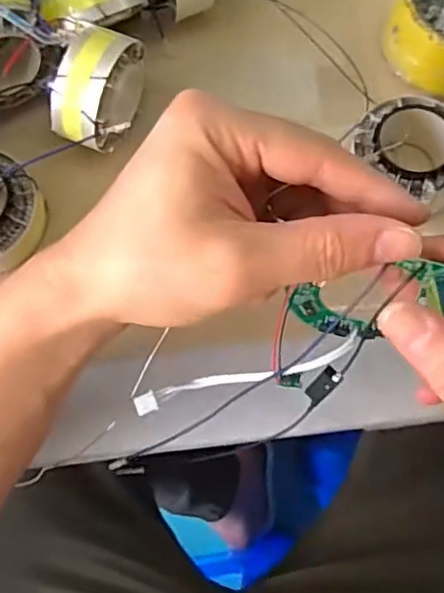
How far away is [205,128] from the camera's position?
0.655 feet

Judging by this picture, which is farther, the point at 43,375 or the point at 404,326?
the point at 43,375

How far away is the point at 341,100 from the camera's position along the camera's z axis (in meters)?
0.368

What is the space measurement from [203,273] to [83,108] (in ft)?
0.517

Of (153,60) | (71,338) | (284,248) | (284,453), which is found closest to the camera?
(284,248)

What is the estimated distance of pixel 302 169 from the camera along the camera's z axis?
0.692ft

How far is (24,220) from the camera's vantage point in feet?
1.071

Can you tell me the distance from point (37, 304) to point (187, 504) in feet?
2.025

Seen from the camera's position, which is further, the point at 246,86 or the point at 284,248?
the point at 246,86

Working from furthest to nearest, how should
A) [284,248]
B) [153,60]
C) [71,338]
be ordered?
[153,60] > [71,338] > [284,248]

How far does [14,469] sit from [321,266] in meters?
0.168

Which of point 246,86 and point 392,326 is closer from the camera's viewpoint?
point 392,326

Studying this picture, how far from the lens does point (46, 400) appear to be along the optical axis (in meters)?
0.257

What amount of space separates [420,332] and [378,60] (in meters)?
0.246

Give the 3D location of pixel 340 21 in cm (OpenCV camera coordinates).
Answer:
(8.1, -18.8, 38.9)

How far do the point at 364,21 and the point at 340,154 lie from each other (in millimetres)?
231

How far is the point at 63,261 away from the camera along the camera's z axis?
8.84 inches

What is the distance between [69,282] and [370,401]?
17.9 cm

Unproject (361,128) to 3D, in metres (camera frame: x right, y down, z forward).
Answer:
(0.080, -0.096, 0.332)

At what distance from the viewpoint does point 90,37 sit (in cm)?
30.7

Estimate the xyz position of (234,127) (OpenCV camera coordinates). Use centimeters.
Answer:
(0.4, -5.9, 20.2)

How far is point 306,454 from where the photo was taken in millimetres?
996

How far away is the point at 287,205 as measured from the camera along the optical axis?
0.250m
